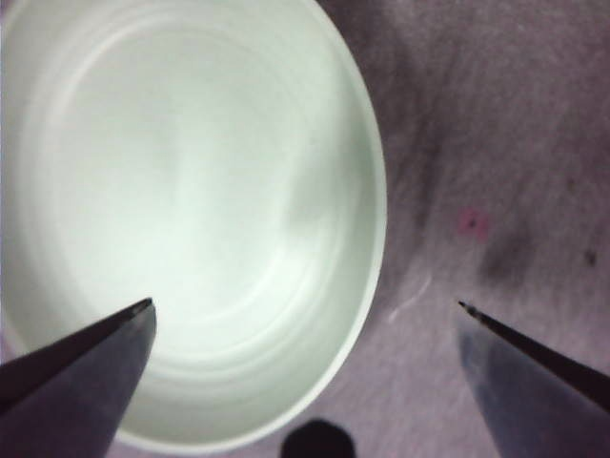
The straight-line distance between the gripper tips and the green plate near (x=192, y=191) is 9.0 centimeters.
